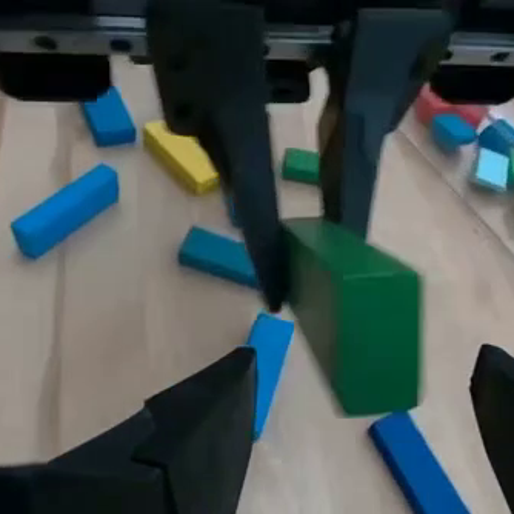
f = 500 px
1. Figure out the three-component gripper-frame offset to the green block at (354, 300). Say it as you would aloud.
Left: five millimetres; up: twenty-four millimetres; back: twenty-one millimetres
